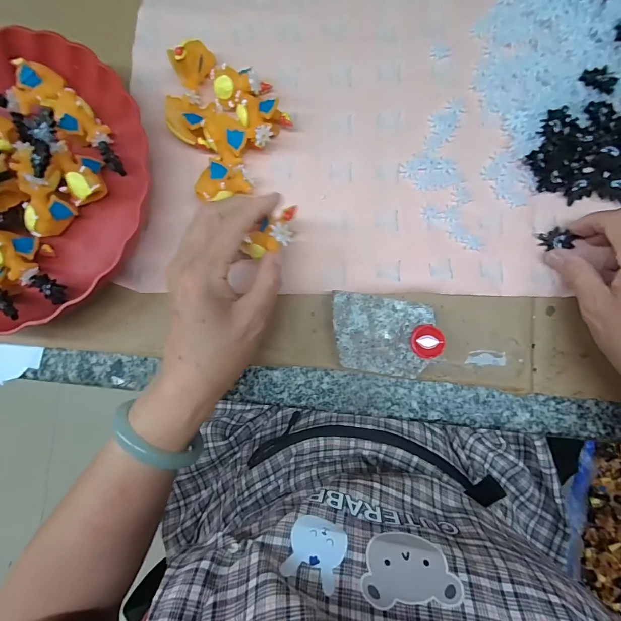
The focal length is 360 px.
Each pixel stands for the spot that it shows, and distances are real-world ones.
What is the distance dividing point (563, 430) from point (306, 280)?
245 mm

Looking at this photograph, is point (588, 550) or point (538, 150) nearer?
point (538, 150)

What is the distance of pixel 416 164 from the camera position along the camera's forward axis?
0.306m

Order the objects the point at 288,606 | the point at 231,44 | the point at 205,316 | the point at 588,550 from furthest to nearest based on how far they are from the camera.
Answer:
the point at 588,550, the point at 231,44, the point at 205,316, the point at 288,606

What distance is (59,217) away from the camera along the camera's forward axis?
301 millimetres

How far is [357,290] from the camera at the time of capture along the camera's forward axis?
0.989 feet

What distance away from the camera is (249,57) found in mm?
322

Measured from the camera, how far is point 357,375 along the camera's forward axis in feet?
1.003

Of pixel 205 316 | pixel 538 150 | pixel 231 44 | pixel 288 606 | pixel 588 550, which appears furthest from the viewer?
pixel 588 550

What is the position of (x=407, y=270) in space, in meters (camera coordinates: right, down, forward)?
(0.080, -0.033, 0.298)

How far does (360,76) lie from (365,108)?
29 millimetres

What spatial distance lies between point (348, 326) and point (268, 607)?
17.9 cm

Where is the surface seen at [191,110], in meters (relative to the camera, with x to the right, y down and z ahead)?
(-0.100, -0.167, 0.299)

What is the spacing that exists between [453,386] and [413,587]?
15.4cm

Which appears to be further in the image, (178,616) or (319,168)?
(319,168)

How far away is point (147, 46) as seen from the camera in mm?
331

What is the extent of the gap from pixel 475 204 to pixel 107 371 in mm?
350

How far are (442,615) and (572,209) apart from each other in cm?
30.6

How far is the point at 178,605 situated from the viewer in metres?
0.176

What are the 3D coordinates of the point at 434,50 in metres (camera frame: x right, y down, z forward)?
(0.109, -0.229, 0.315)

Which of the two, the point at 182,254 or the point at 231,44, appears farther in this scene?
the point at 231,44

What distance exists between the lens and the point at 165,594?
0.601ft

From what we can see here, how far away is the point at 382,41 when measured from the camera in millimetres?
319
